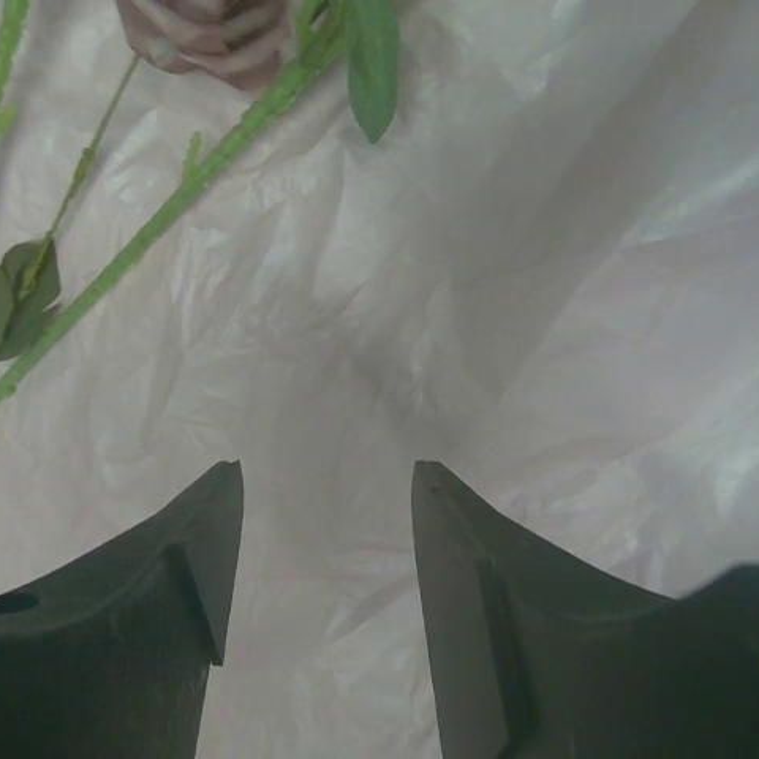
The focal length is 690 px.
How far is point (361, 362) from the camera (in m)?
0.216
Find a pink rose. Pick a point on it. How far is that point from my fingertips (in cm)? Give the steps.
Where the fingertips would meet: at (326, 474), depth ≈ 14.9 cm
Pink rose: at (214, 35), depth ≈ 16.6 cm
Forward = object depth - fingertip depth = 16.6 - 14.9 = 1.7 cm
Right of the fingertips ≈ -2.8 cm
Down from the fingertips ≈ -10.5 cm
Distance = √(forward² + right² + down²) = √(1.7² + (-2.8)² + (-10.5)²) = 11.0 cm
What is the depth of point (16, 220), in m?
0.233
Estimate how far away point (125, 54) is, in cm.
20.7
